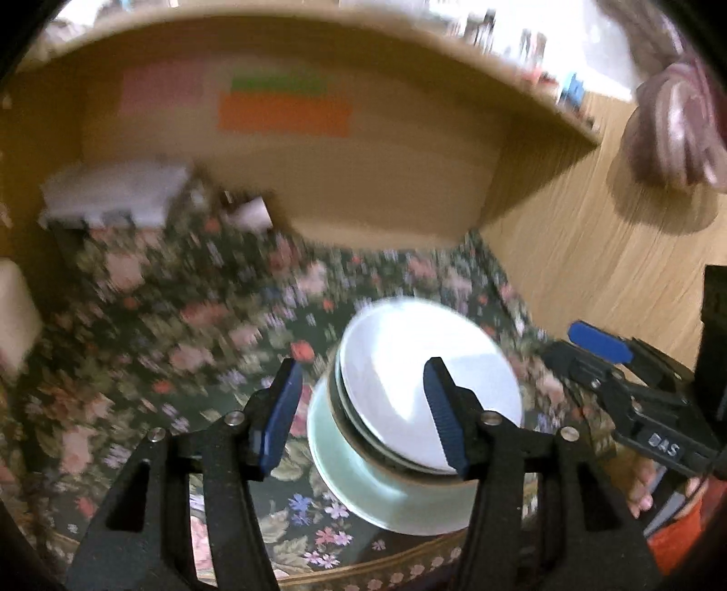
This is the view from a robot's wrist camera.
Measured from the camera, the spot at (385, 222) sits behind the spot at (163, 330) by 247 mm.
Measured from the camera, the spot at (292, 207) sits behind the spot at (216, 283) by 88 mm.
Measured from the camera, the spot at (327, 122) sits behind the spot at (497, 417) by 293 mm.
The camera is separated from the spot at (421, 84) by 355 mm.
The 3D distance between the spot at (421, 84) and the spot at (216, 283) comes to 439 mm.
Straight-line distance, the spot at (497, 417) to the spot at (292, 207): 431 mm.
